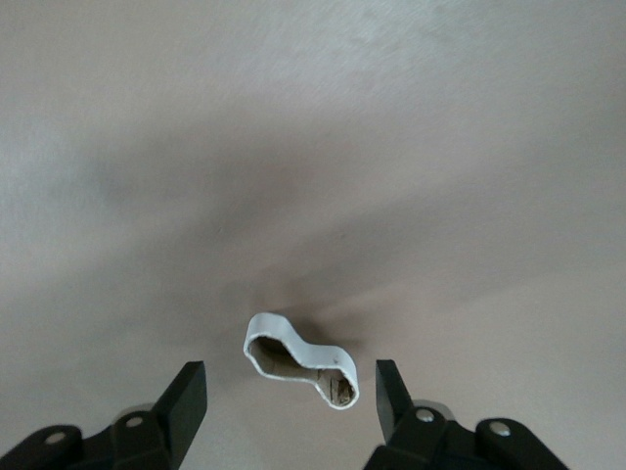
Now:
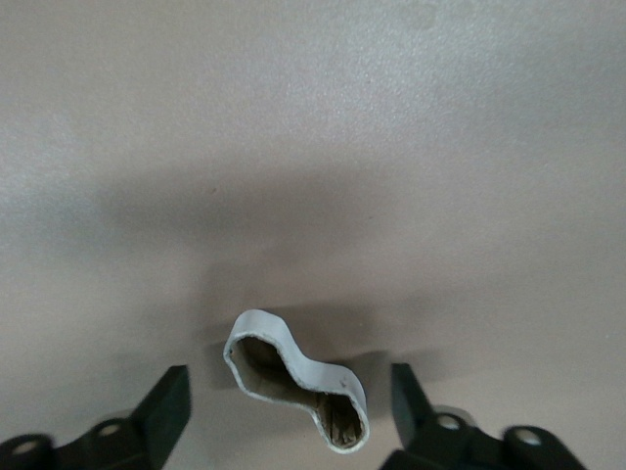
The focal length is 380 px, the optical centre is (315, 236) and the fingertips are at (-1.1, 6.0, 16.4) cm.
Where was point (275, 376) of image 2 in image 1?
[284, 359]
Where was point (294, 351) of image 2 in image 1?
[296, 340]
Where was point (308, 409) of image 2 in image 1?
[311, 382]
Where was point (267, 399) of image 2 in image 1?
[280, 377]
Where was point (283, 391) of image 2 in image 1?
[291, 370]
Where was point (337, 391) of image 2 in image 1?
[331, 366]
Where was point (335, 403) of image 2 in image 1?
[331, 374]
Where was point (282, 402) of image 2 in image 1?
[291, 379]
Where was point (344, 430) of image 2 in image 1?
[341, 392]
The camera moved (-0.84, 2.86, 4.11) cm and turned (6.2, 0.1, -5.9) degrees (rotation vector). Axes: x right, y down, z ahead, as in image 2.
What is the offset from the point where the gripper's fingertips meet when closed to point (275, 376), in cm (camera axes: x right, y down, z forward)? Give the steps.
Match in image 1: (284, 359)
Lens distortion: small
Corrected for the turn = (284, 359) rotated by (-6.2, -0.1, 5.9) degrees = (267, 402)
Parallax in y = 402 − 376 = 26 px
Pixels from centre = 402 − 236 = 166 px
Depth = (focal length × move down − pixels from centre × move ahead) ÷ parallax = (380 × 2.86 − 166 × 4.11) ÷ 26 = (1086.8 − 682.26) ÷ 26 = 404.54 ÷ 26 = 15.6 cm
Right of the camera = (x − centre x) × depth ÷ focal length = (275 − 315) × 15.6 ÷ 380 = -1.6 cm
Down from the camera = (y − centre y) × depth ÷ focal length = (376 − 236) × 15.6 ÷ 380 = 5.7 cm
From the fingertips = (right, down, depth) − fingertips = (-1.6, 5.7, 15.6) − (-1.1, 6.0, 16.4) = (-0.5, -0.3, -0.8) cm
Between the fingers? yes
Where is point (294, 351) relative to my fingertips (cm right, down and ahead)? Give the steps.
Match in image 1: (296, 340)
Lens distortion: small
Corrected for the turn = (296, 340) rotated by (-6.2, -0.1, 5.9) degrees = (281, 383)
Parallax in y = 383 − 351 = 32 px
Pixels from centre = 383 − 236 = 147 px
Depth = (focal length × move down − pixels from centre × move ahead) ÷ parallax = (380 × 2.86 − 147 × 4.11) ÷ 32 = (1086.8 − 604.17) ÷ 32 = 482.63 ÷ 32 = 15.1 cm
Right of the camera = (x − centre x) × depth ÷ focal length = (294 − 315) × 15.1 ÷ 380 = -0.8 cm
Down from the camera = (y − centre y) × depth ÷ focal length = (351 − 236) × 15.1 ÷ 380 = 4.6 cm
From the fingertips = (right, down, depth) − fingertips = (-0.8, 4.6, 15.1) − (-1.1, 6.0, 16.4) = (0.3, -1.4, -1.3) cm
Between the fingers? maybe
